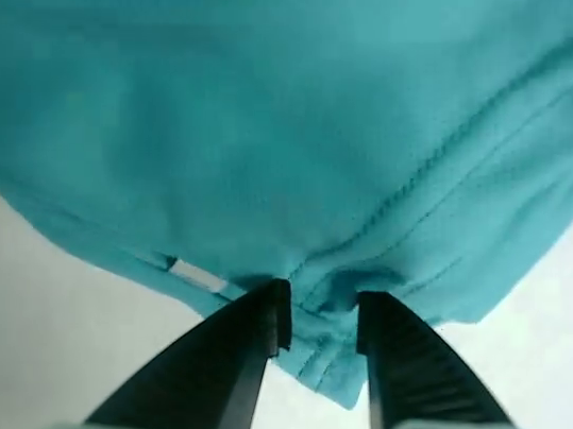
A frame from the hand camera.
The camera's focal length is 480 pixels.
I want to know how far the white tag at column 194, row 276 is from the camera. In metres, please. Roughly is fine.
0.14

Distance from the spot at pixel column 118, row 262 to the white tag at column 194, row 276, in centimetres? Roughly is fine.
2

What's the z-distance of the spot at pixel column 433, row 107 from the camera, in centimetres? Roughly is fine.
12

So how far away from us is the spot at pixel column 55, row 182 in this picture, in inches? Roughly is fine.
5

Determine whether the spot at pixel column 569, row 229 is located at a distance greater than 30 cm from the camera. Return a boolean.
False

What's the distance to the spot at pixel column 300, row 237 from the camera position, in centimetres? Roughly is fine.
13

